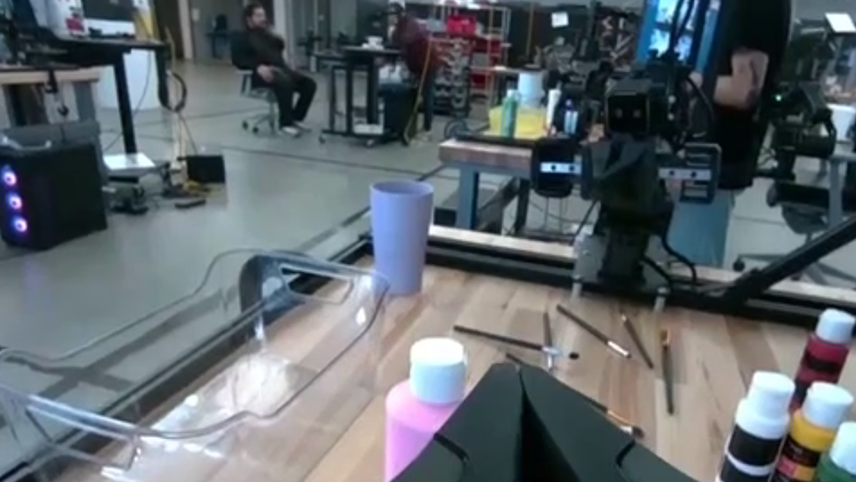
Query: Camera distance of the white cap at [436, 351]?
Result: 10.9 in
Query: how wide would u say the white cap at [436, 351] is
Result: 1.0 in
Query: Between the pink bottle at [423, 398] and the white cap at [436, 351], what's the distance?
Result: 0.9 in
